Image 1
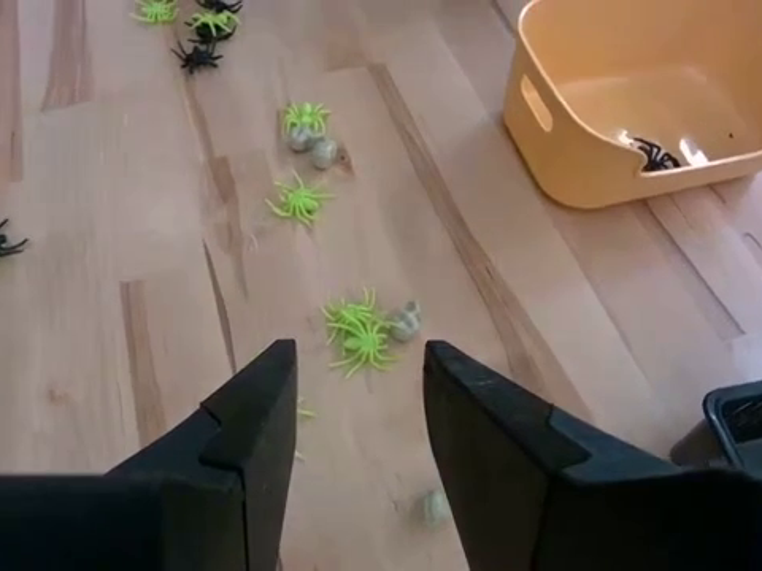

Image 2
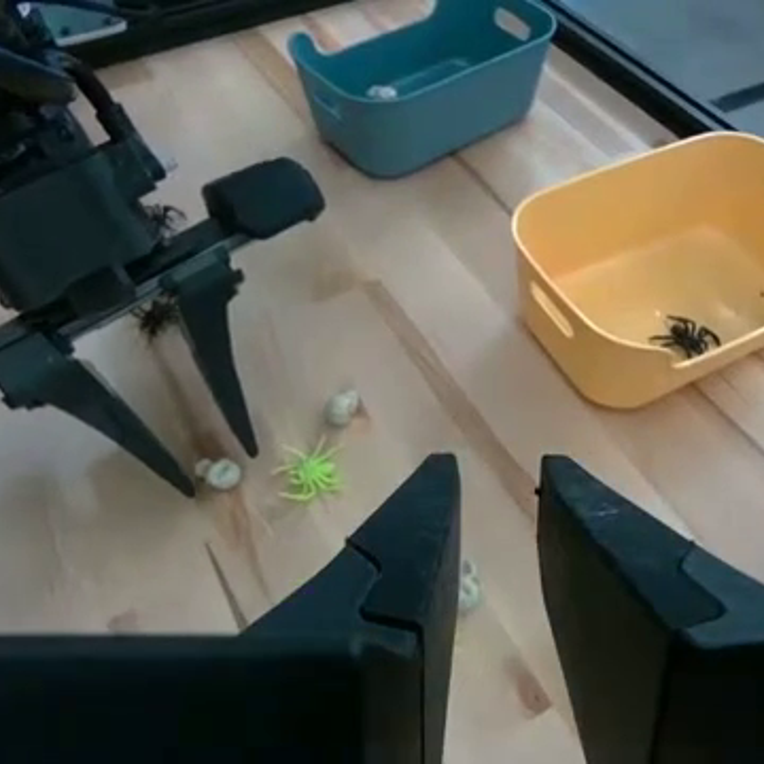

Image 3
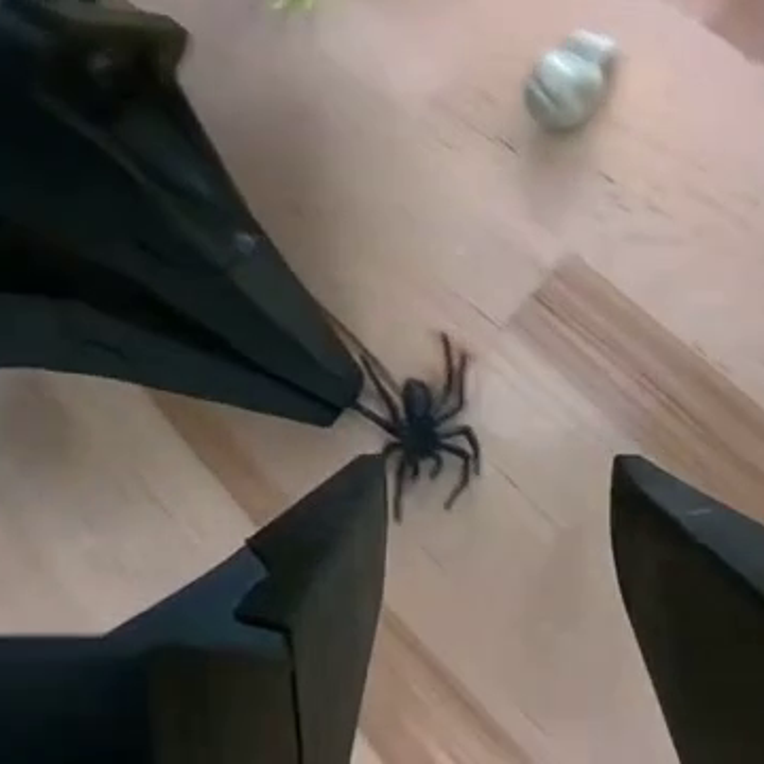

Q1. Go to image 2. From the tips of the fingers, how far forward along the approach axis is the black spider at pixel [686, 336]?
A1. 22.9 cm

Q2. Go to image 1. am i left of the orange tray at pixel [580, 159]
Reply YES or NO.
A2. YES

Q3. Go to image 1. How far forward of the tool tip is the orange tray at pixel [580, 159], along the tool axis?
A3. 14.1 cm

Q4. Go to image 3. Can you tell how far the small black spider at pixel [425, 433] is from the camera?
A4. 13.5 cm

